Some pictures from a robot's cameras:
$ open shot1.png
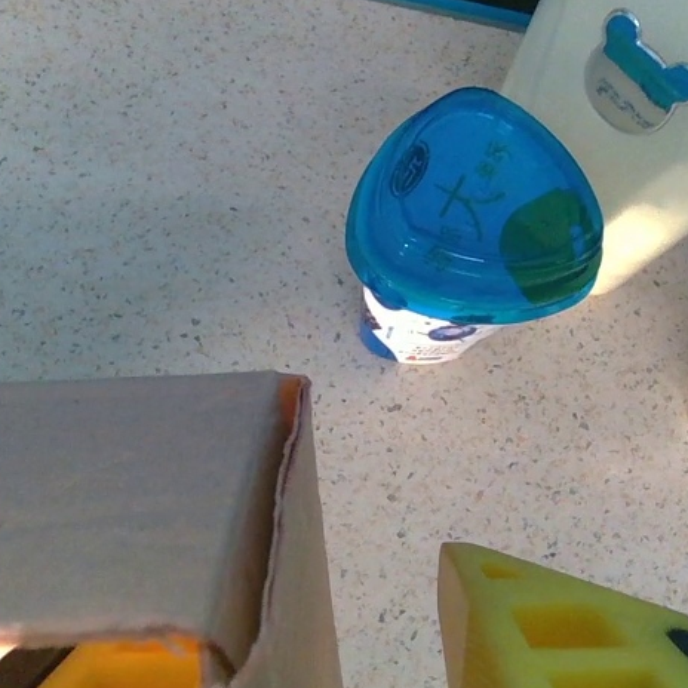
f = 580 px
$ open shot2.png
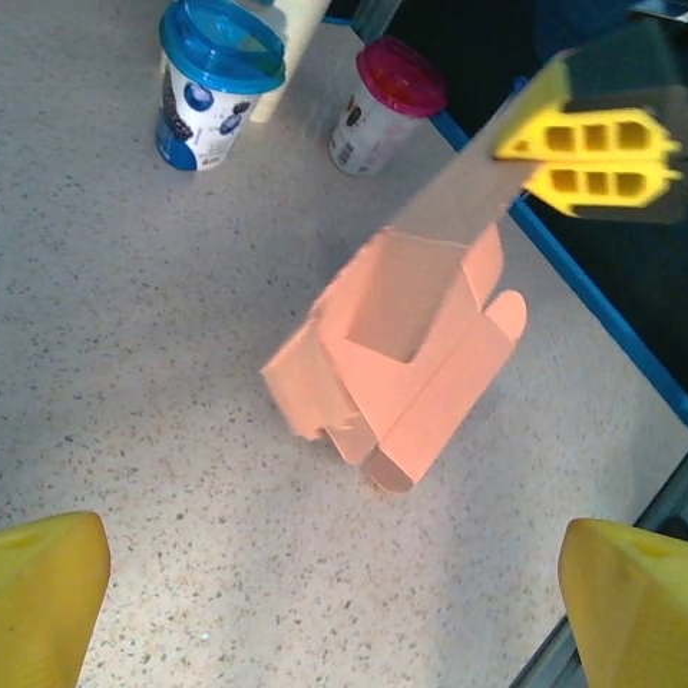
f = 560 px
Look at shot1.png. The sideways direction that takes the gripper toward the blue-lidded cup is right.
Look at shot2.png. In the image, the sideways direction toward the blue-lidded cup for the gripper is left.
